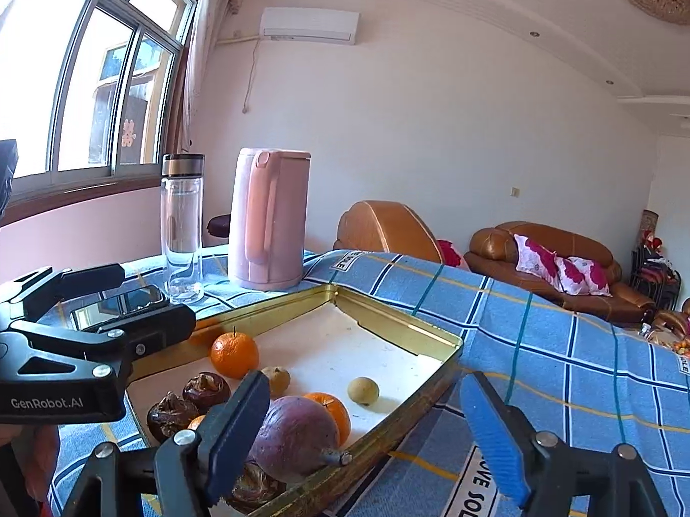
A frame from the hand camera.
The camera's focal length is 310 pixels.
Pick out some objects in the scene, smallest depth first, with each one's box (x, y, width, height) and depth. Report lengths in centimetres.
- dark brown fruit: [225, 460, 61, 54], 14.1 cm
- purple round fruit: [249, 396, 102, 88], 14.3 cm
- dark brown fruit: [147, 392, 53, 51], 17.4 cm
- orange tangerine: [304, 392, 47, 54], 20.2 cm
- dark brown fruit: [182, 372, 49, 42], 21.2 cm
- small green-yellow fruit: [261, 366, 30, 31], 24.8 cm
- small green-yellow fruit: [348, 376, 31, 30], 25.4 cm
- clear glass bottle: [161, 154, 43, 149], 34.4 cm
- pink kettle: [228, 148, 83, 142], 43.5 cm
- brown leather sofa: [333, 200, 110, 63], 139.5 cm
- pink floral pillow: [555, 256, 35, 40], 212.2 cm
- pink floral pillow: [514, 234, 49, 58], 216.5 cm
- pink floral pillow: [568, 256, 44, 40], 228.9 cm
- brown leather sofa: [465, 221, 190, 103], 239.2 cm

